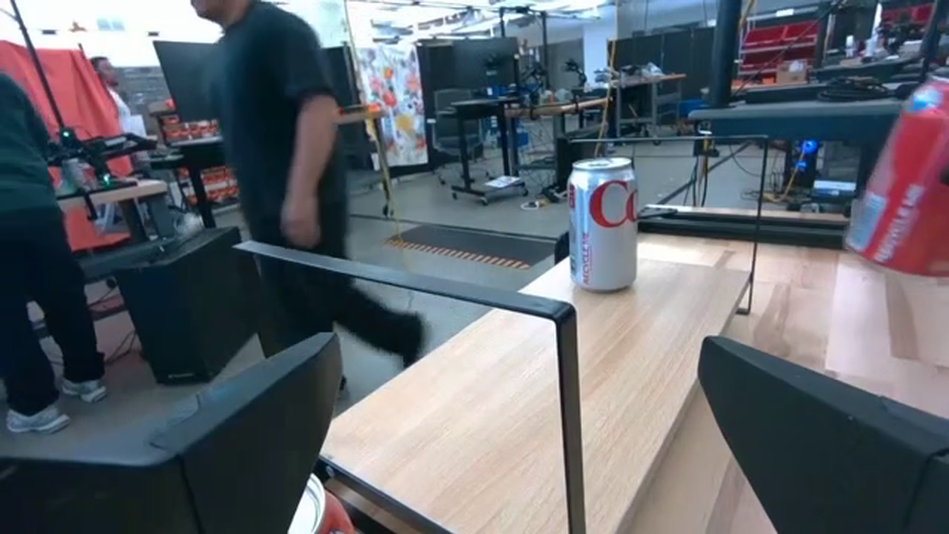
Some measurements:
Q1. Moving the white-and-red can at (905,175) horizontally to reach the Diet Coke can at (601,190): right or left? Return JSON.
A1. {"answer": "left"}

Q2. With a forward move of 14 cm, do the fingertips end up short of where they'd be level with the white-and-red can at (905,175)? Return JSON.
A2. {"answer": true}

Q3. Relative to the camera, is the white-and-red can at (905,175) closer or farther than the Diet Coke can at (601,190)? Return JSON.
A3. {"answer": "closer"}

